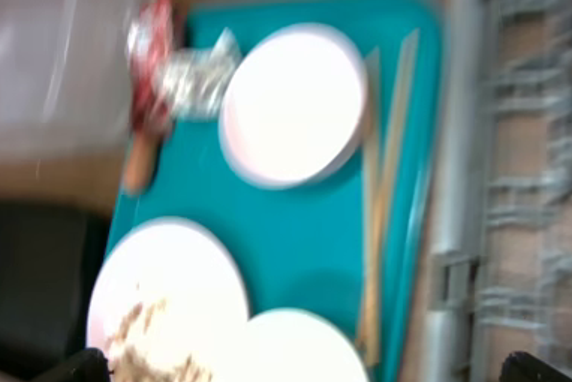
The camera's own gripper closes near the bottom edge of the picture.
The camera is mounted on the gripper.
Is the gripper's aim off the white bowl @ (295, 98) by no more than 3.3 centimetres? Yes
